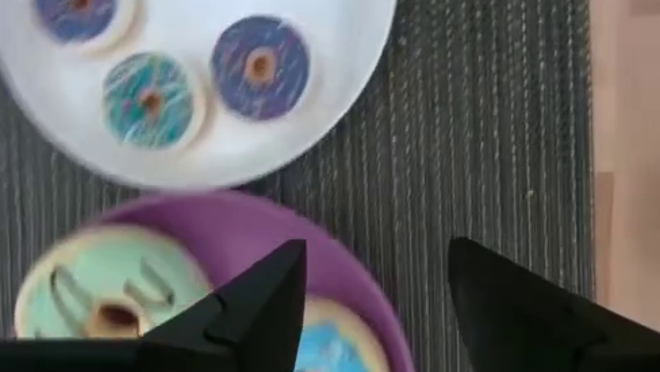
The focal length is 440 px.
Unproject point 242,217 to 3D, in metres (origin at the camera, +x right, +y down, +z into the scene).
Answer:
(-0.041, 0.014, 0.206)

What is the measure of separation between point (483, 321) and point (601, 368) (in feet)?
0.108

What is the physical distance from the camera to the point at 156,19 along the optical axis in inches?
8.72

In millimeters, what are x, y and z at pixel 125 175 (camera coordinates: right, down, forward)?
(-96, -5, 207)

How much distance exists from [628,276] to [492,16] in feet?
0.461

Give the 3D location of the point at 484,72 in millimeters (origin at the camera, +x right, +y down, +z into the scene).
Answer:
(75, -55, 209)

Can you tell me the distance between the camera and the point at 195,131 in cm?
21.1

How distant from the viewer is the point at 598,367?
0.052m

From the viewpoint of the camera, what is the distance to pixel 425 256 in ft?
0.705

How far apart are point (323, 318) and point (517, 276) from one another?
0.123 m

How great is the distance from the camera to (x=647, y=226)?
203mm

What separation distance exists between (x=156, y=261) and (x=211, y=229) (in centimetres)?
3.2

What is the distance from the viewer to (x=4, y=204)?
23.9cm

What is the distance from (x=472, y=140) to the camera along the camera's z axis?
21.1 centimetres

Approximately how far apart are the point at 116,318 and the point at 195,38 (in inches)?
5.43

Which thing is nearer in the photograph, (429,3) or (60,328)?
(60,328)

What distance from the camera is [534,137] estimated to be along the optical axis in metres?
0.207

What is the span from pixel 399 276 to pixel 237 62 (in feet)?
0.420

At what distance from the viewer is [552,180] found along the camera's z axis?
20.7 cm
